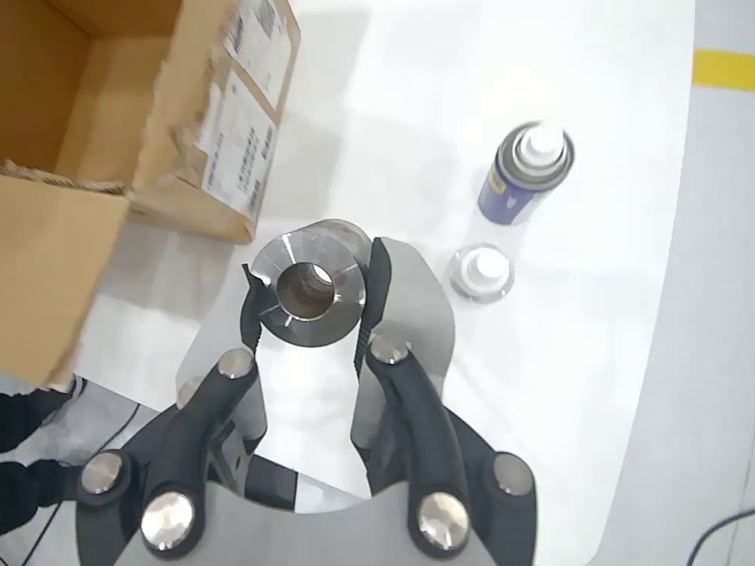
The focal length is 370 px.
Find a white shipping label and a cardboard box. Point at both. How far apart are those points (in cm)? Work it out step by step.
White shipping label: pixel (244, 135), depth: about 32.0 cm
Cardboard box: pixel (40, 79), depth: about 43.1 cm
Offset across the image: about 29.4 cm
Depth offset = 43.1 - 32.0 = 11.1 cm
Total distance = sqrt(offset across the image^2 + depth offset^2) = sqrt(29.4^2 + 11.1^2) = 31.4 cm
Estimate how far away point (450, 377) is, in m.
0.304
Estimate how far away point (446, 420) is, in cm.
7.3
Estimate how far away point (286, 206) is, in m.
0.368
